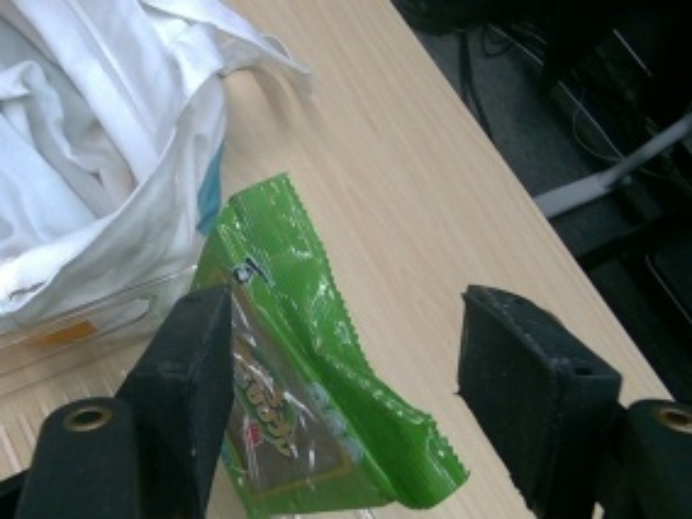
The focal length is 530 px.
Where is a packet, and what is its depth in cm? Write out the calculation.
Location: (310, 354)
Endpoints: (206, 249), (366, 509)
Size in the image = √((366 − 206)² + (509 − 249)²) = 305 px
Physical size ≈ 10.2 cm
Distance from the camera = focal length × physical size / size in the image = 530 × 10.2 / 305 = 17.7 cm
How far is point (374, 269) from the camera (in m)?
0.37
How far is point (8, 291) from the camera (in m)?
0.20
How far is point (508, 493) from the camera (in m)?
0.33
